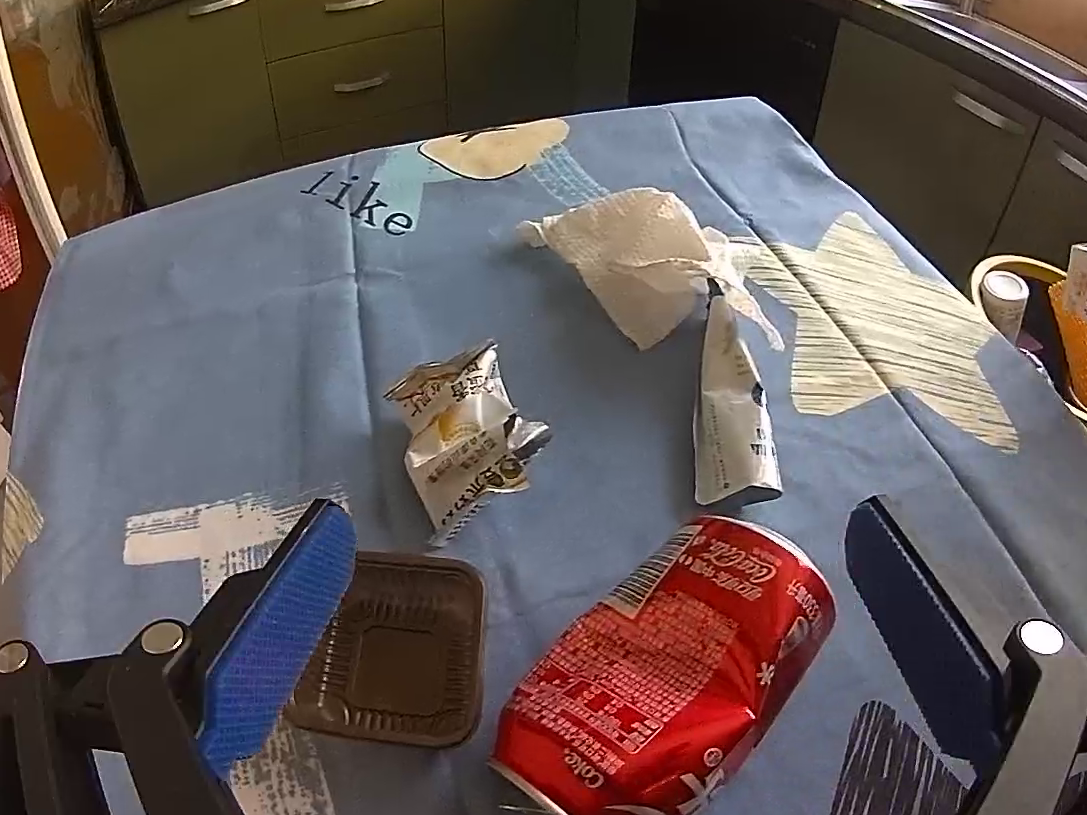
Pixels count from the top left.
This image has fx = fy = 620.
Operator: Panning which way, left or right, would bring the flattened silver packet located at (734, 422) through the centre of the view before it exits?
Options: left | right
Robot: right
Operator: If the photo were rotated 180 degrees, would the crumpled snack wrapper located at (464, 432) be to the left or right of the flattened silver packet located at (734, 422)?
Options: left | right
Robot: right
